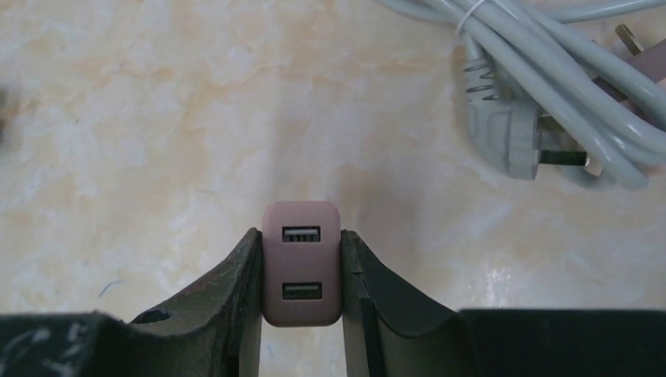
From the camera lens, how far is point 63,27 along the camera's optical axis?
0.850 feet

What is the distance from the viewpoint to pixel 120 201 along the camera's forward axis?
0.24m

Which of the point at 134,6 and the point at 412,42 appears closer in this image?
the point at 412,42

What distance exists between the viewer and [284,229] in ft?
0.43

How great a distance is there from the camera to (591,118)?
0.14 meters

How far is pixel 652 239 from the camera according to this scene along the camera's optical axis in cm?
18.1

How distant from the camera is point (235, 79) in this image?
229 millimetres

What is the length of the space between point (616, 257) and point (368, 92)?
5.44 inches

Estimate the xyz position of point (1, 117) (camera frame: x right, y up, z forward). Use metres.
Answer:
(-0.229, 0.049, 0.267)

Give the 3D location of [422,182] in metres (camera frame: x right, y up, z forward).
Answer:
(0.045, 0.003, 0.204)

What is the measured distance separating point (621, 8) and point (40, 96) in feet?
1.09

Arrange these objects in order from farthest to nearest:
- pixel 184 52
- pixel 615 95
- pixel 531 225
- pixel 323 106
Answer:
pixel 184 52
pixel 323 106
pixel 531 225
pixel 615 95

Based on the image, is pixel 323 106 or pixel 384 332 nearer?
pixel 384 332

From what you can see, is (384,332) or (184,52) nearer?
(384,332)

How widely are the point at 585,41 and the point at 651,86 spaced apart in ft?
0.09

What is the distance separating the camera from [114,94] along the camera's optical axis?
0.811 feet

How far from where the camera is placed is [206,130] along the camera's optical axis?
0.761ft

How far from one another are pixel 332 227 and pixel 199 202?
12.6 centimetres

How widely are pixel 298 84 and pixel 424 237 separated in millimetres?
105

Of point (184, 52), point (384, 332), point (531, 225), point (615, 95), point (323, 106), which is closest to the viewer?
point (384, 332)

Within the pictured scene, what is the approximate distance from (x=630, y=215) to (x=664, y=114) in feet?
0.19

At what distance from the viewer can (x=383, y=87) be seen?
0.21m

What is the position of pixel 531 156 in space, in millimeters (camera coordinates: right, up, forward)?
(79, 13, 162)
